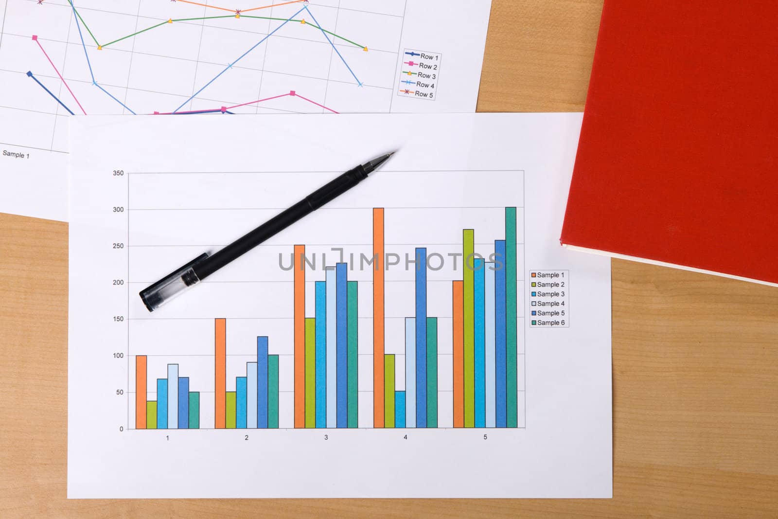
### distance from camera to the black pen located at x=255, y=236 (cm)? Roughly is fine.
around 33 centimetres

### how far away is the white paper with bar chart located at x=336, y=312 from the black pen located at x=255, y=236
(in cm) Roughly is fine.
around 6 centimetres

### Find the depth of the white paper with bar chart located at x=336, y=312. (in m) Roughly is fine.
around 0.33 metres

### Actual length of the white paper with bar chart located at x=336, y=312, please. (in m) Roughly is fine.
around 0.30 metres

